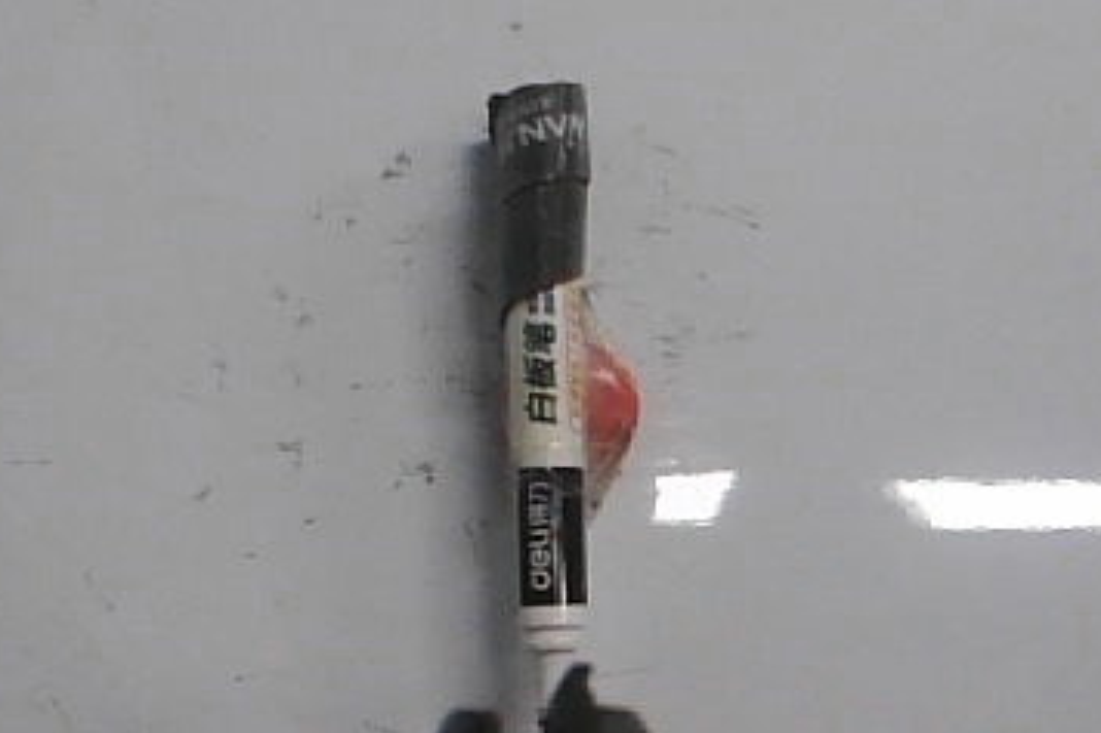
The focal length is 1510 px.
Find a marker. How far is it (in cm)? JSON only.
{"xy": [542, 115], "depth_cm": 30.1}
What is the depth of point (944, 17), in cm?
33.9
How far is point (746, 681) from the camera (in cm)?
32.7
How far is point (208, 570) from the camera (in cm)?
33.0
